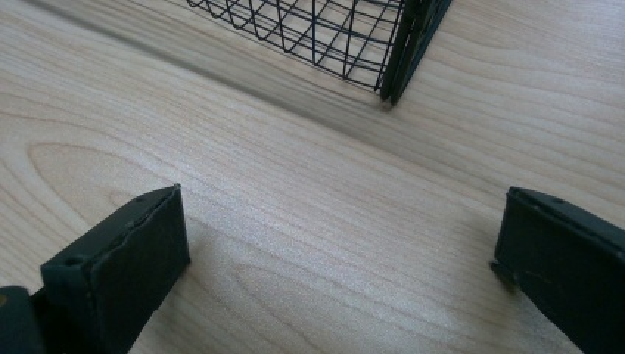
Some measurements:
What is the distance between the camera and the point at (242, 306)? Roughly 116 millimeters.
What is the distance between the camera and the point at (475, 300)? Roughly 118 millimeters.
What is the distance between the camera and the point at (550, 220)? Roughly 74 millimeters.
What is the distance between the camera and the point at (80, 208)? Roughly 133 millimeters.
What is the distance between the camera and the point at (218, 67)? Roughly 173 millimeters.
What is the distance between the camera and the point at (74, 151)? Roughly 146 millimeters.
